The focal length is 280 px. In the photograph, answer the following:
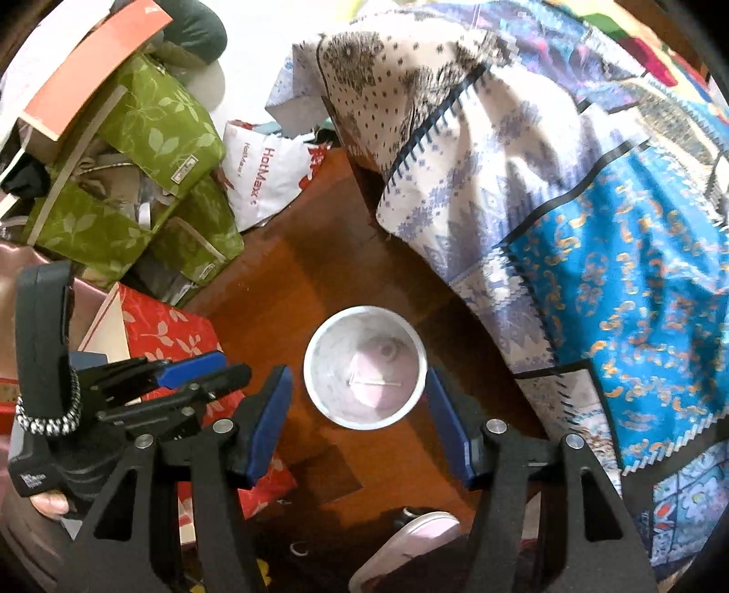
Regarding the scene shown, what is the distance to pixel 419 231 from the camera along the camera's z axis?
244 mm

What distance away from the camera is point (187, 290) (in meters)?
0.768

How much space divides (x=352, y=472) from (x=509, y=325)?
19.03 inches

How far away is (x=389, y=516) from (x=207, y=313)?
0.720 metres

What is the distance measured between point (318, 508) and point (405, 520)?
216 mm

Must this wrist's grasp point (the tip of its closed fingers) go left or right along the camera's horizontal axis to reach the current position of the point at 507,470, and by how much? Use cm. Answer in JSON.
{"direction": "right", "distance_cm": 3.7}

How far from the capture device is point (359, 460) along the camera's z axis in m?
0.532

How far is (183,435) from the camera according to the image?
98 millimetres

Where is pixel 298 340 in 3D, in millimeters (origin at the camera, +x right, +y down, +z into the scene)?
(-136, 90, 654)

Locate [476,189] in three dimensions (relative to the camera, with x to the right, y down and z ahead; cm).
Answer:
(9.2, -8.6, 18.9)

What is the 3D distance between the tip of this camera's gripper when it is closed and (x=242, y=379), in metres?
0.090

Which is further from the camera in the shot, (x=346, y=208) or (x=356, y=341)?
(x=346, y=208)

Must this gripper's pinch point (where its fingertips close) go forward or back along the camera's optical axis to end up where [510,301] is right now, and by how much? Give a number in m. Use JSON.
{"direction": "forward", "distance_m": 0.085}

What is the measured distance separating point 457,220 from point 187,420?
0.234m

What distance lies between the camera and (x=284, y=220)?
0.775 m

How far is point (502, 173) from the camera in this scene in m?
0.176

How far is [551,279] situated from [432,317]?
0.423 m

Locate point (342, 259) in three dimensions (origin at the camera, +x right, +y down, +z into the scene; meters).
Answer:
(-0.033, -0.103, 0.687)

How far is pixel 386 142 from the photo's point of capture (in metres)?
0.243

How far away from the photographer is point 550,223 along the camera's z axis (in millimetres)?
159

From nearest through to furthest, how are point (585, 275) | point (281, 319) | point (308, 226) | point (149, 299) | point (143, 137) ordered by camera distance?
1. point (585, 275)
2. point (143, 137)
3. point (149, 299)
4. point (281, 319)
5. point (308, 226)

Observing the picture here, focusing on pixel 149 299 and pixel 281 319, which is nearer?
pixel 149 299

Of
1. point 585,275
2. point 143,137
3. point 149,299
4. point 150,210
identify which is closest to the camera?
point 585,275

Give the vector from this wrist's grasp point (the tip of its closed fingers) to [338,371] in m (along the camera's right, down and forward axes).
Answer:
(-0.035, 0.100, 0.411)

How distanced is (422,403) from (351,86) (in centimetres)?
55.0

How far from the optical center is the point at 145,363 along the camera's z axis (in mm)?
162

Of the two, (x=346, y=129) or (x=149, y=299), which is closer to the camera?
(x=346, y=129)
